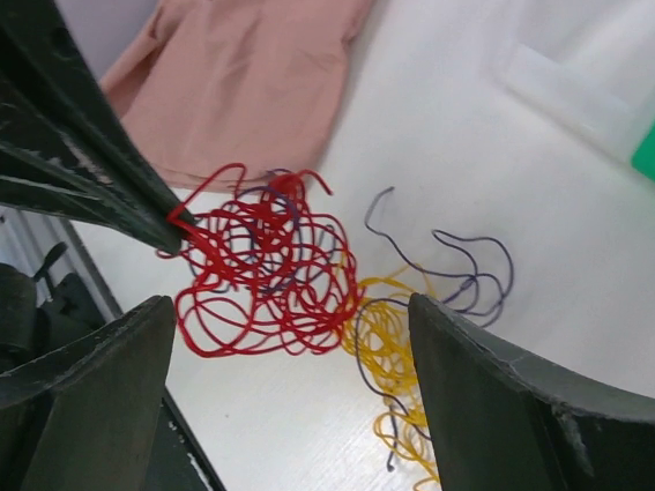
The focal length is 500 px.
the point at (297, 96) range from camera: 47.2 centimetres
the point at (65, 178) z-depth: 14.9 centimetres
the point at (647, 381) depth: 28.5 centimetres
the point at (73, 30) depth estimate: 59.4 centimetres
the point at (312, 448) distance from lens: 35.2 centimetres
the point at (649, 106)-the point at (481, 136) closer to camera: the point at (649, 106)
